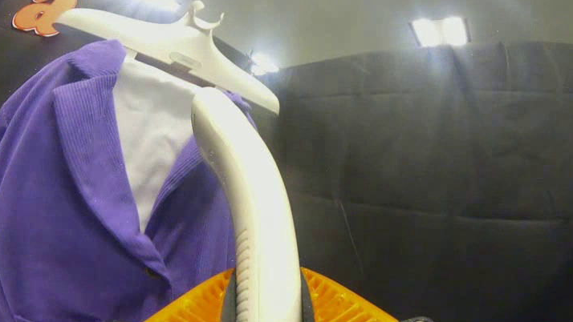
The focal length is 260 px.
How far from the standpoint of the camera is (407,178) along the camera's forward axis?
0.58 m

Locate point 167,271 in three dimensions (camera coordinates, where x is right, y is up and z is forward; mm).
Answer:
(-132, -146, 252)

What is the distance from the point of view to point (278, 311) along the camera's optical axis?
0.09 meters

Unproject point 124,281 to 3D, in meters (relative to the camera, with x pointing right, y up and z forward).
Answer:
(-0.170, -0.151, 0.214)

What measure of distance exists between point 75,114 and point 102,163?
0.195 feet

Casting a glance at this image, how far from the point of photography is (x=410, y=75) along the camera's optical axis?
2.048 feet

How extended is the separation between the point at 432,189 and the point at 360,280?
1.025 feet

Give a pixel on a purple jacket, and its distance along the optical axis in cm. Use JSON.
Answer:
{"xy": [68, 218], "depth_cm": 18.0}

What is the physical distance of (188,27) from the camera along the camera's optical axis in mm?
313

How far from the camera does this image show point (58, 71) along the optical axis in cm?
18.0

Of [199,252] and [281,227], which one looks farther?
[199,252]

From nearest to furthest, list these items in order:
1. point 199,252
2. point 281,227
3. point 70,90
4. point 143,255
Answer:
point 281,227 → point 70,90 → point 143,255 → point 199,252

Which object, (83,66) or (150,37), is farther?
(150,37)

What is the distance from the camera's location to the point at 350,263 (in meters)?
0.62

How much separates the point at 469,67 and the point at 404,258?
0.57 metres

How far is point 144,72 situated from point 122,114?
64mm

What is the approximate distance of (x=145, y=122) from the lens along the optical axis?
0.26 m

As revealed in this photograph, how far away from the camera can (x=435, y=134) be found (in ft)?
1.84

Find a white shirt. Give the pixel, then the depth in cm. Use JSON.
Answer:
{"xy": [152, 134], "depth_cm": 26.8}

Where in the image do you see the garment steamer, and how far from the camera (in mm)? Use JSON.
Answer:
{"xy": [261, 242], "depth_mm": 110}

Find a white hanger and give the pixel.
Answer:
[172,46]
